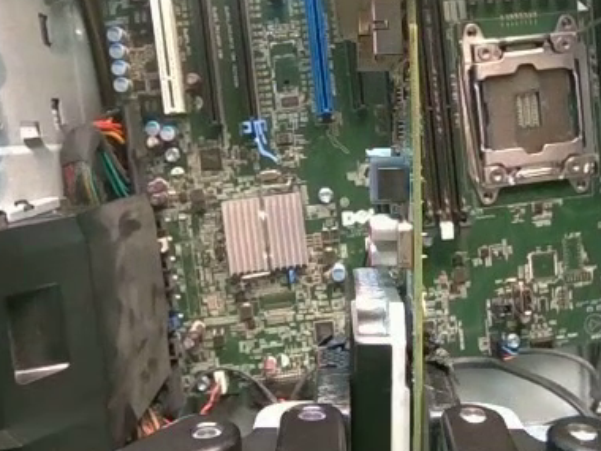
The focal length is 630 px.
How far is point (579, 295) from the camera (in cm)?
37.0
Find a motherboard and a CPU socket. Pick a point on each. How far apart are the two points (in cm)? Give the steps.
Motherboard: at (277, 178), depth ~ 35.1 cm
CPU socket: at (527, 86), depth ~ 35.7 cm
Gap in the image plane ~ 15.2 cm
Depth gap = 35.7 - 35.1 = 0.6 cm
Distance = sqrt(gap in the image plane**2 + depth gap**2) = sqrt(15.2**2 + 0.6**2) = 15.2 cm
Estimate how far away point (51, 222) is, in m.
0.22
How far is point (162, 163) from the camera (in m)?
0.35
